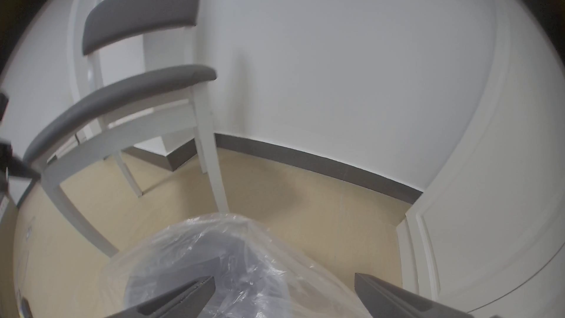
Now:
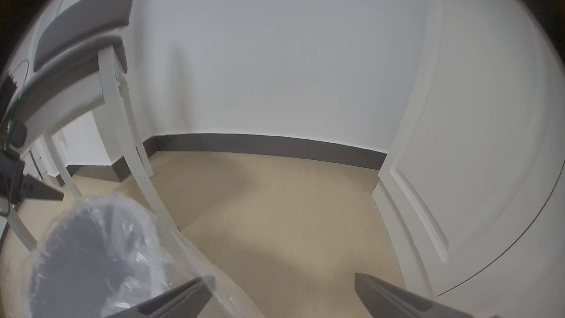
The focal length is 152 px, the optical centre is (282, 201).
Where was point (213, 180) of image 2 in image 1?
[264, 189]
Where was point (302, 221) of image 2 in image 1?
[336, 242]
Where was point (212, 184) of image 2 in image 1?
[263, 193]
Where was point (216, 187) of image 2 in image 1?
[267, 197]
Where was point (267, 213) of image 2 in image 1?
[309, 230]
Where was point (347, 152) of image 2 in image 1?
[383, 183]
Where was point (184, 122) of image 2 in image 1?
[239, 125]
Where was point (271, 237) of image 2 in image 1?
[310, 251]
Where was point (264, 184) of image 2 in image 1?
[308, 201]
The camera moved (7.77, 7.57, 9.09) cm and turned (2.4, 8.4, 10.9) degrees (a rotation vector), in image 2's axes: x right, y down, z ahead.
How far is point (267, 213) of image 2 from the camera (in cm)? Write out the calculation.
Match in image 1: (309, 230)
Lens distortion: small
Without the rotation = (309, 230) rotated by (-2.4, -8.4, -10.9) degrees = (292, 233)
Parallax in x = 292 - 267 = 25 px
Pixels from centre = 292 - 282 = 10 px
Depth = (focal length · move right - pixels from centre · move ahead) / parallax = (152 · 7.77 - 10 · 9.09) / 25 = (1181.04 - 90.9) / 25 = 1090.14 / 25 = 43.6 cm
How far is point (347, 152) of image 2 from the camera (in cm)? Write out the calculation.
Match in image 1: (383, 183)
Lens distortion: too large to triangulate
Estimated depth ≈ 62.9 cm
